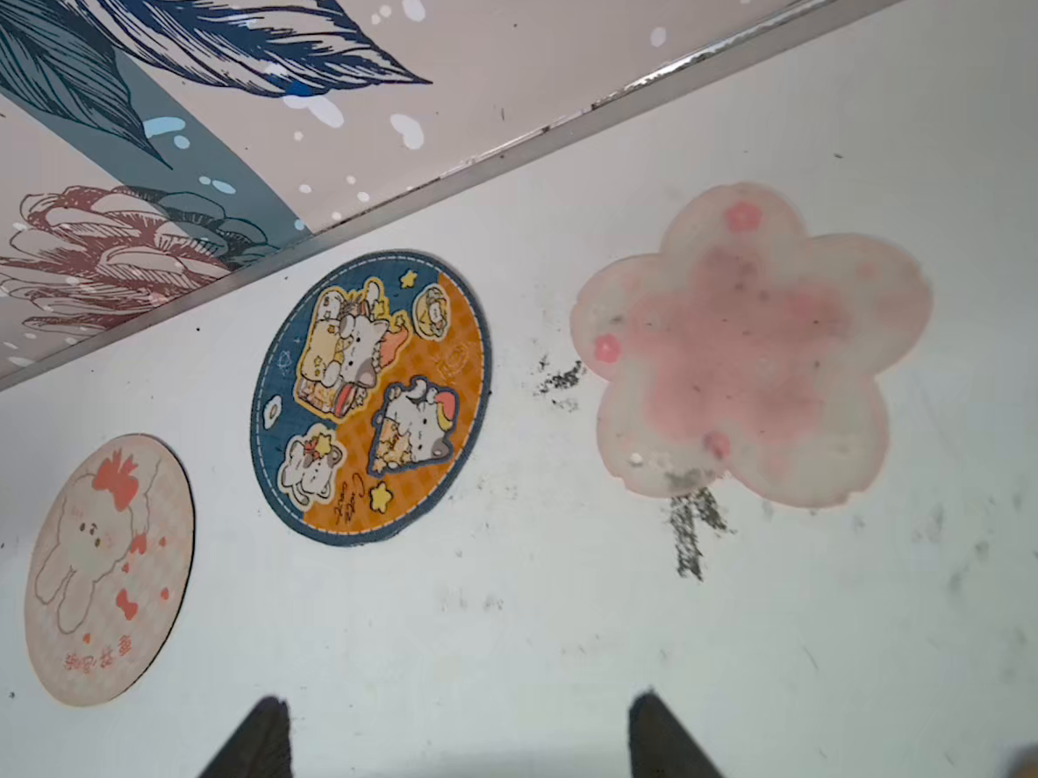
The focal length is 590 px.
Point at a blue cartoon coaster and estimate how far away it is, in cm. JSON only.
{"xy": [376, 367], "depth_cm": 37.8}
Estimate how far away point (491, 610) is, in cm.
30.0
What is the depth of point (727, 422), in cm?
27.6
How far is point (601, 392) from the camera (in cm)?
30.8
